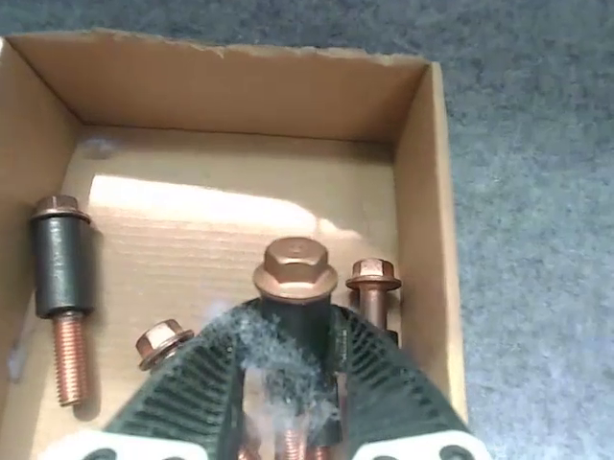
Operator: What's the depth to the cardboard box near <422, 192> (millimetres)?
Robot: 148 millimetres
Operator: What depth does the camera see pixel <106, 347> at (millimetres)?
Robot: 159 millimetres
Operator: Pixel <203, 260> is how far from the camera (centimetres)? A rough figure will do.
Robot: 17 centimetres
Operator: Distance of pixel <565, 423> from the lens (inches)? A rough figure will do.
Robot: 6 inches
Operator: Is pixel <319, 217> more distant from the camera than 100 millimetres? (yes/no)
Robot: yes
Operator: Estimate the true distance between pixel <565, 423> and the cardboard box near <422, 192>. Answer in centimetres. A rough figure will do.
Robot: 10 centimetres
